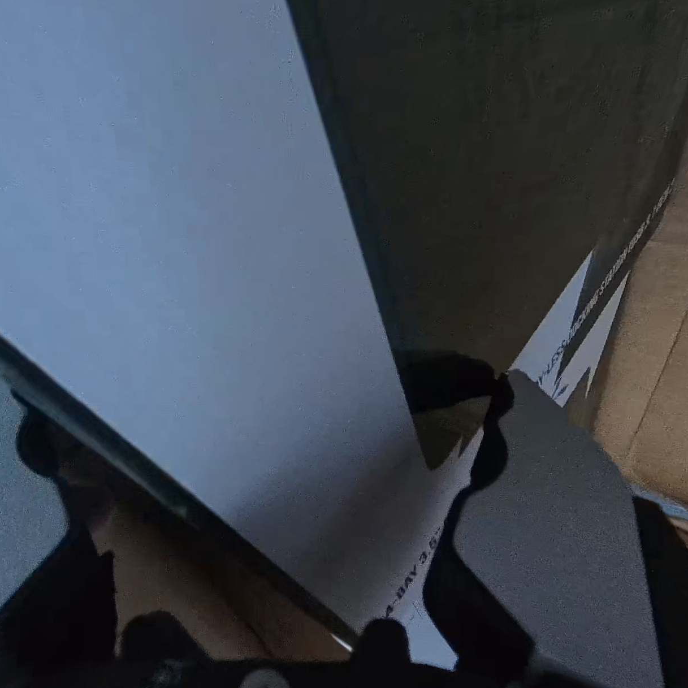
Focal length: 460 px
[request] Which one is deeper in the image, the white printed box at <49, 139> or point <229, 638>?
a: point <229, 638>
b: the white printed box at <49, 139>
[reply] a
[request] camera to point <297, 175> distance pls
a: 71 mm
b: 43 mm
[reply] a
[request] Is point <197, 511> more distant from the camera than 30 mm?
a: No
b: Yes
[reply] b
[request] What's nearer the camera in this picture, point <256, 529> or point <623, 656>?
a: point <256, 529>
b: point <623, 656>
[reply] b
[request] distance camera point <435, 228>
a: 154 mm
b: 70 mm
c: 103 mm
d: 228 mm
[reply] c
[request] How far is point <665, 545> from where the picture was taken?
a: 78 mm
b: 136 mm
c: 45 mm
d: 236 mm
[reply] a
[request] Could you tell me how far apart the white printed box at <49, 139> and point <256, 529> really are?
a: 30 mm
b: 70 mm
c: 46 mm
d: 107 mm
[reply] b
